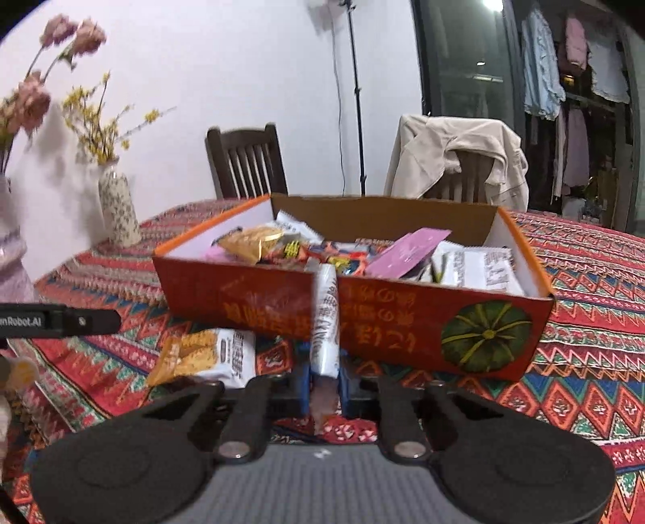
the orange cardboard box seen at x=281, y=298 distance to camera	0.21 meters.
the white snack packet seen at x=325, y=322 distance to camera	0.14 meters.
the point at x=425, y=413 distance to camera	0.08 meters.
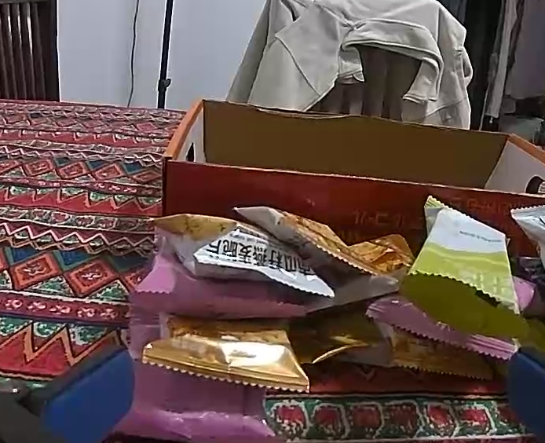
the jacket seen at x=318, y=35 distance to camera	1.36 meters.
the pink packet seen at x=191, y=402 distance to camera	0.22 meters.
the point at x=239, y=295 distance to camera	0.25 meters.
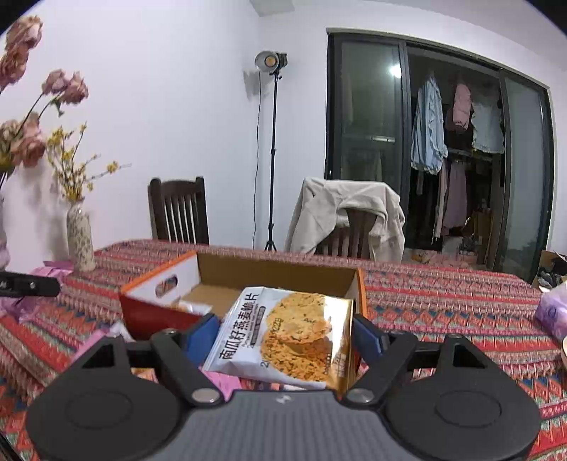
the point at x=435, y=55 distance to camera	1.60 meters.
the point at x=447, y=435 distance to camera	0.04 meters.
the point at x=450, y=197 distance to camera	2.79 meters.
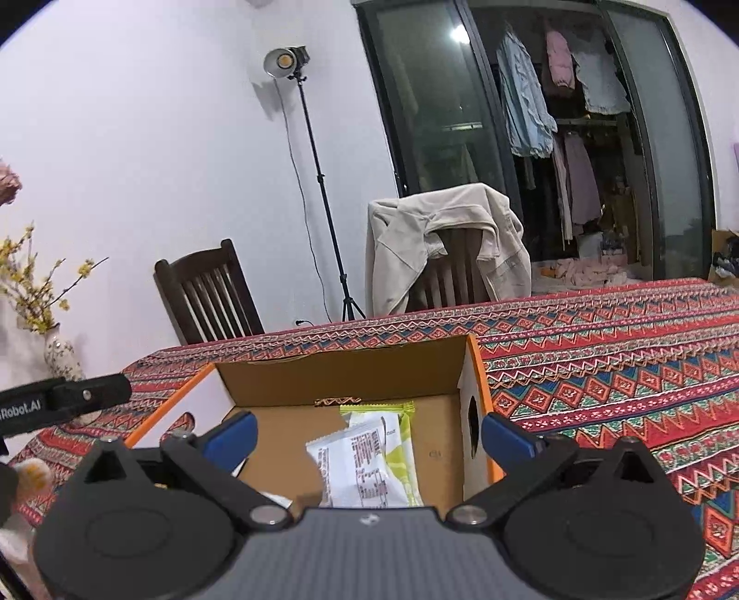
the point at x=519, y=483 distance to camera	0.07 meters.
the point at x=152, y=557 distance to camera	0.04 meters.
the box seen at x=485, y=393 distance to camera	0.25 meters.
